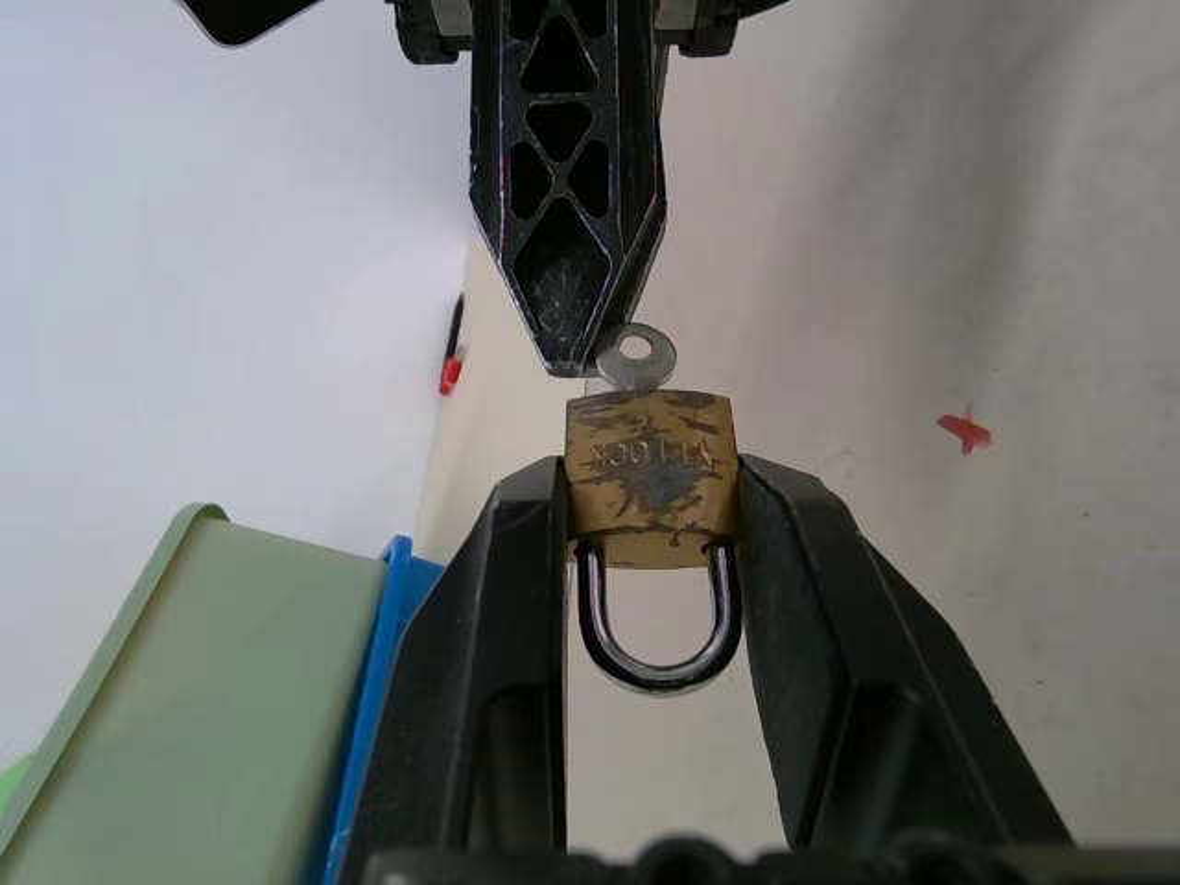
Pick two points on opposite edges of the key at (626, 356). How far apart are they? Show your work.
Physical size ≈ 1.2 cm
Edges: (596, 356), (675, 356)
Size in pixels = 675 − 596 = 79 px
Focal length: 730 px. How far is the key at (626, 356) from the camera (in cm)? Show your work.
Distance from the camera = focal length × physical size ÷ size in pixels = 730 × 1.2 ÷ 79 = 11.1 cm
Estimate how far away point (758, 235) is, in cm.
27.3
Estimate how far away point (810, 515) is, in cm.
7.6
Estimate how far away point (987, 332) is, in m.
0.16
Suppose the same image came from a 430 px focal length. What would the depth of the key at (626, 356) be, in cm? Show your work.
Distance from the camera = focal length × physical size ÷ size in pixels = 430 × 1.2 ÷ 79 = 6.5 cm
